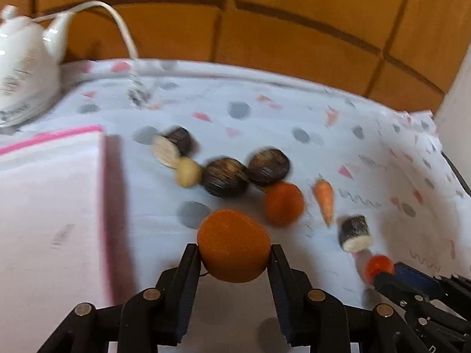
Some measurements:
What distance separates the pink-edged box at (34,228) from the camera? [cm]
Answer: That's 15.1 cm.
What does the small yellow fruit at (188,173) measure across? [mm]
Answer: Around 24 mm, I'd say.
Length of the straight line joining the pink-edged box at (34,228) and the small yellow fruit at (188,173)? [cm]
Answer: They're about 15.8 cm apart.
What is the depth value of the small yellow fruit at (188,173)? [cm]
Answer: It's 20.8 cm away.
